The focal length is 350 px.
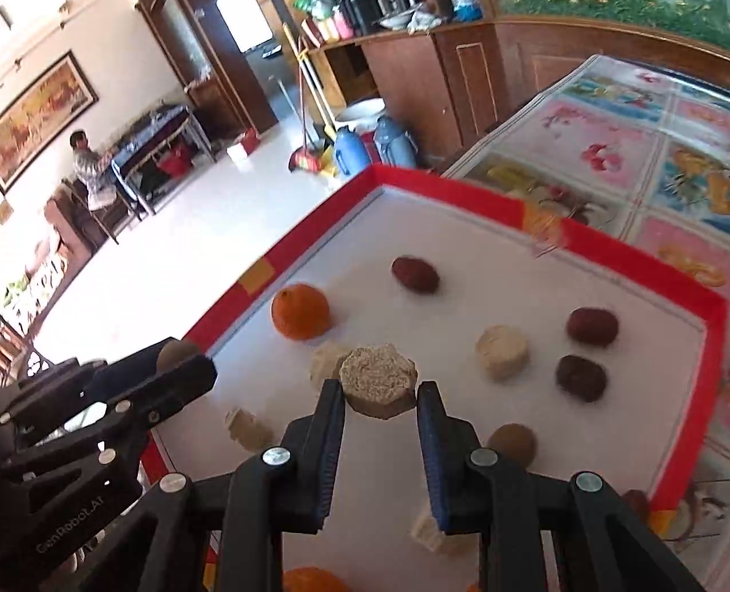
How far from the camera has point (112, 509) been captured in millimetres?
67

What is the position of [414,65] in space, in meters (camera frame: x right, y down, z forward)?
(0.188, -0.937, 1.192)

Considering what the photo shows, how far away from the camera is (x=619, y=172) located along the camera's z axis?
8.69 inches

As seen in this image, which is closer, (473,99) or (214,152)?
(473,99)

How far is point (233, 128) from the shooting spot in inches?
133.81

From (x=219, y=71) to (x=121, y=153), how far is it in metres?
1.22

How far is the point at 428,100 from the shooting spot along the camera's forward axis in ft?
4.29

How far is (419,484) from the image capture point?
13.6 centimetres

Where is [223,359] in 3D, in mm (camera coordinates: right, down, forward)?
(-95, 42, 219)

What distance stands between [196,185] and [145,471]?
131.42 inches

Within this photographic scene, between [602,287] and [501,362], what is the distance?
0.08 m

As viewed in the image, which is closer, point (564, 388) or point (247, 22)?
point (564, 388)

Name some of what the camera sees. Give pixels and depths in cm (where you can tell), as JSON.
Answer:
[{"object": "tan hexagonal cake", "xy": [379, 379], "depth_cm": 11.7}, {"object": "person", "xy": [85, 165]}, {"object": "red-rimmed white tray", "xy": [715, 308]}]

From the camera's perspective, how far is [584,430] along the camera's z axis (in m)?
0.12

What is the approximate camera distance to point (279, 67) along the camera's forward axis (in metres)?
3.46

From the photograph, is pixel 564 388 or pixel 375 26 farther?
pixel 375 26

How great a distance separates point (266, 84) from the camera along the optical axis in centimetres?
328.1
